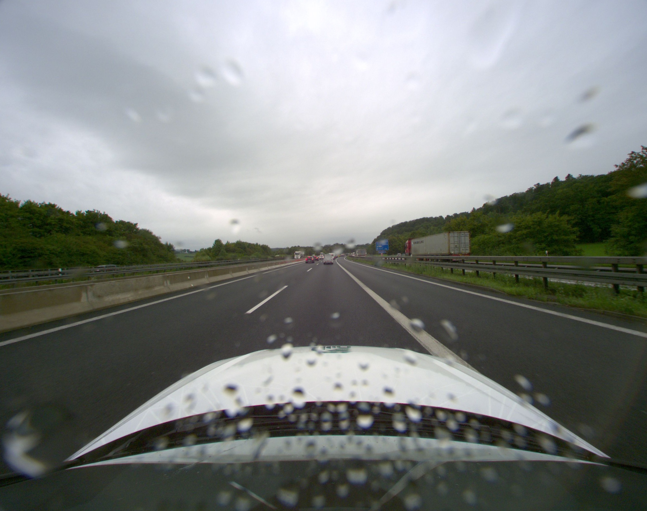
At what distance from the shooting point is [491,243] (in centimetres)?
3683

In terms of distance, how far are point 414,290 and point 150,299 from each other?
34.6 ft

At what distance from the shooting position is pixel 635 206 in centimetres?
1953

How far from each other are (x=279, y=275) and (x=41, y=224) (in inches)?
2115

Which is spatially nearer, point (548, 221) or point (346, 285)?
point (346, 285)

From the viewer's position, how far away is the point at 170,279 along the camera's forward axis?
36.3ft

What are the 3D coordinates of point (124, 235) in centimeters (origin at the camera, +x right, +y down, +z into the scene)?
(-4931, -433, 5865)

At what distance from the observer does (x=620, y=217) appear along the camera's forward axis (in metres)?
20.5

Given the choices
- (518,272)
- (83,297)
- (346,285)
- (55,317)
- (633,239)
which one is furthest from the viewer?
(633,239)

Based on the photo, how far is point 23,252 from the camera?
3493 cm

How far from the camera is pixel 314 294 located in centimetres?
950

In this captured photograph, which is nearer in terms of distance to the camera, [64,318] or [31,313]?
[31,313]

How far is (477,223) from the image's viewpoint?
42.6 meters

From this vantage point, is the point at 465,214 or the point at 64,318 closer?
the point at 64,318

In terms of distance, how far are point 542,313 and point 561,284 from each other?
4188 millimetres

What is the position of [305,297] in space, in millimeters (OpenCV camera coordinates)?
(-837, 1575, 8897)

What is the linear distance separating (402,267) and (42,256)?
52738 mm

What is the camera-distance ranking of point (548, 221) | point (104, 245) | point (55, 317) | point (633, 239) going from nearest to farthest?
point (55, 317)
point (633, 239)
point (548, 221)
point (104, 245)

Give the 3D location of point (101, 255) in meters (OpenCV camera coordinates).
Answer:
(-44.30, 0.28, 47.33)

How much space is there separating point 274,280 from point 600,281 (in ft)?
47.3

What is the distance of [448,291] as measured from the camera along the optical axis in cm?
971

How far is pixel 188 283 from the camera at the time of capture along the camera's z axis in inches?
484

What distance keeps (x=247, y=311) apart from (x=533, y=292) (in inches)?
369
